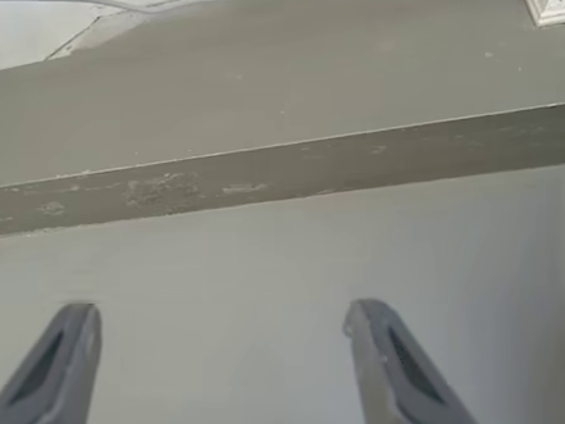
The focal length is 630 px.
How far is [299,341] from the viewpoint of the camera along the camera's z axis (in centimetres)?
55.2

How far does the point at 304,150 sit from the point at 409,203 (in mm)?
115

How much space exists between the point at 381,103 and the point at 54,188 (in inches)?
14.06

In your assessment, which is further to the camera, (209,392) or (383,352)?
(209,392)

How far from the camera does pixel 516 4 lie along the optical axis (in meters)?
0.708

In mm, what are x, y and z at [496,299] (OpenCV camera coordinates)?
(178, 74, 545)

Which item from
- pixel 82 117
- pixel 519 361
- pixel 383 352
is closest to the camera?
pixel 383 352

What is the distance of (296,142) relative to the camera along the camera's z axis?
626mm

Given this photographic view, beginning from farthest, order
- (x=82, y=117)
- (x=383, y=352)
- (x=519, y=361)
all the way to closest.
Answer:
1. (x=82, y=117)
2. (x=519, y=361)
3. (x=383, y=352)

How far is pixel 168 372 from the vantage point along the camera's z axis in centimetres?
55.4

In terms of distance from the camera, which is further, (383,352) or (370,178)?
(370,178)

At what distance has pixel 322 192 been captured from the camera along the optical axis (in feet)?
2.192

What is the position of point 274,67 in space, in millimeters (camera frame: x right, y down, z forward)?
(-9, -162, 726)

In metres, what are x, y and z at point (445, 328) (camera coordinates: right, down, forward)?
(0.135, 0.097, 0.534)

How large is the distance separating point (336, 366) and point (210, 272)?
168 millimetres

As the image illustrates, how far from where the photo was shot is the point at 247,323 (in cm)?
57.4

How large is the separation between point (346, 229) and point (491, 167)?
0.493 ft

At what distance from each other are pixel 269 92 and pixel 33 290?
0.335 metres

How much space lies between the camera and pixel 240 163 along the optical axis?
0.643 metres

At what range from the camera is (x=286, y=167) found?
646 millimetres

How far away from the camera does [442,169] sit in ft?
2.110

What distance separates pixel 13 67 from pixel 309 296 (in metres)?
0.577

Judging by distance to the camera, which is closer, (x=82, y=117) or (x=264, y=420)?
(x=264, y=420)
